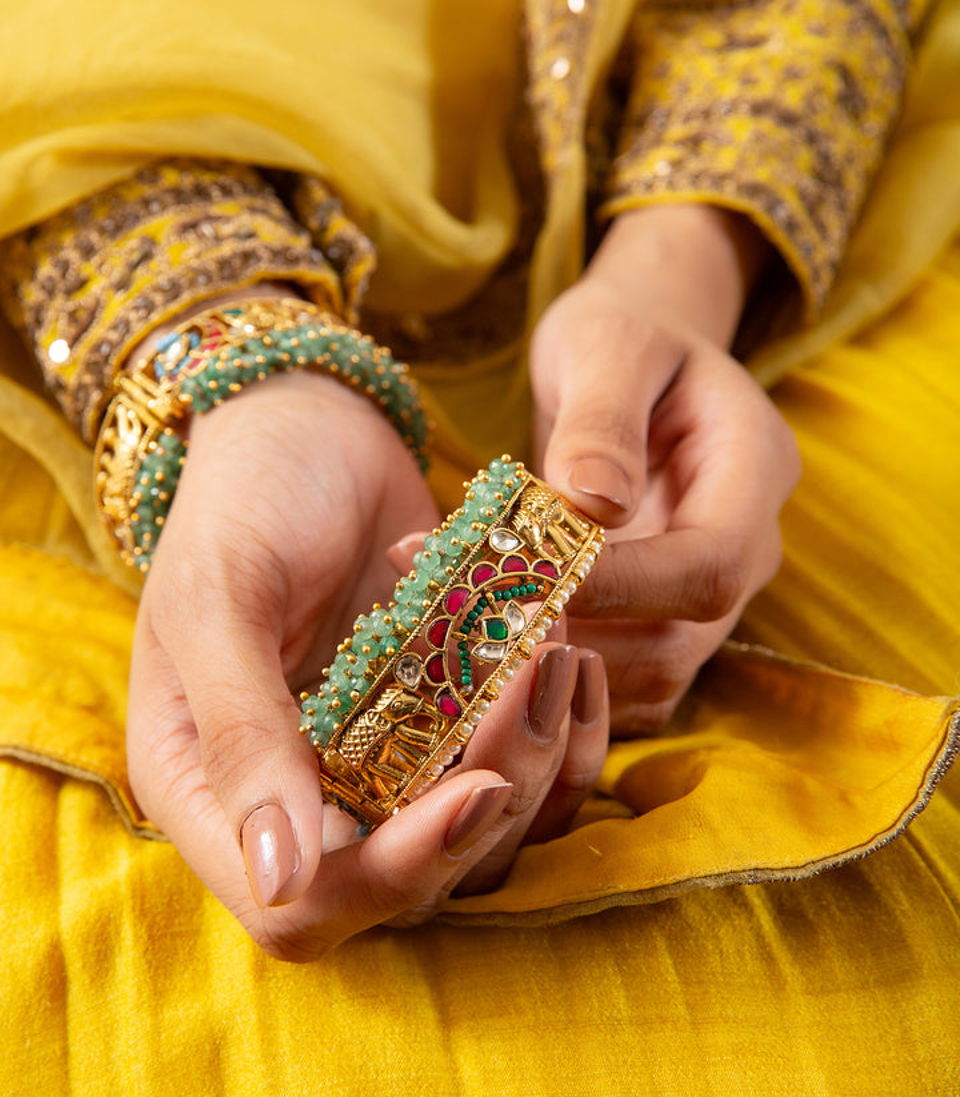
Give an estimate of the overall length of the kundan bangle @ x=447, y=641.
6.1 centimetres
